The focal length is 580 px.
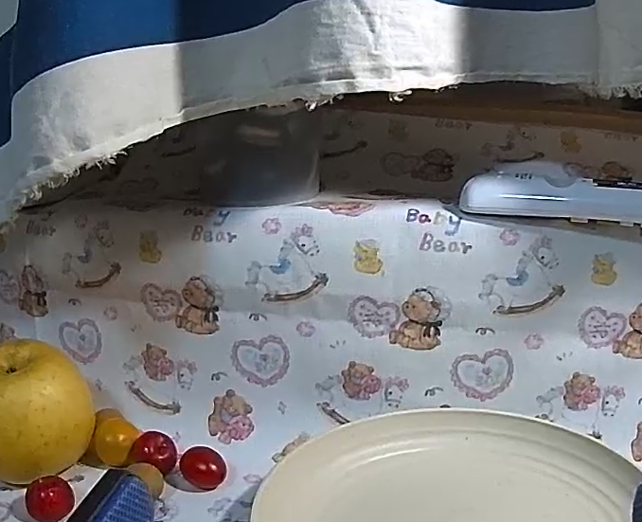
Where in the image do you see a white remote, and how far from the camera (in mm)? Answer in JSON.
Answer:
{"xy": [584, 203], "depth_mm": 283}

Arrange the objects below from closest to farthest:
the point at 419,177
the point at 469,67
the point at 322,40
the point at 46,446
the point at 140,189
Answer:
the point at 322,40 → the point at 46,446 → the point at 469,67 → the point at 419,177 → the point at 140,189

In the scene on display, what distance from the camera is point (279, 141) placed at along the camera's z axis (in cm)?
34.1

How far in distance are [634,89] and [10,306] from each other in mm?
416

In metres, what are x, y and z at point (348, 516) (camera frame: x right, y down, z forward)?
(0.011, 0.124, 0.264)

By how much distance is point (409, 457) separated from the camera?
0.31 metres

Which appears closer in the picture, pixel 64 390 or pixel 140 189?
pixel 64 390

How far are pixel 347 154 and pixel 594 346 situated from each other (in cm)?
22.1

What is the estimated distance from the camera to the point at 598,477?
0.27 meters

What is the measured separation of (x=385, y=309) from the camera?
325mm

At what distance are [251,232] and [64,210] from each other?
0.14 m

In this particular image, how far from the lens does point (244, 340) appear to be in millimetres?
347

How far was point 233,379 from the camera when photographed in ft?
1.16

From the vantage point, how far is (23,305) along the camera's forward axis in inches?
14.91

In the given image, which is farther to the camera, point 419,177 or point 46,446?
point 419,177

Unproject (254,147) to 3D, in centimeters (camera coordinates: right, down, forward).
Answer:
(-4.0, -6.7, 33.9)

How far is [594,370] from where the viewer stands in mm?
308

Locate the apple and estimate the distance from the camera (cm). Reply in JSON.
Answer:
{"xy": [26, 411], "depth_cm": 27.6}

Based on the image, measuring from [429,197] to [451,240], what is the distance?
0.06 metres
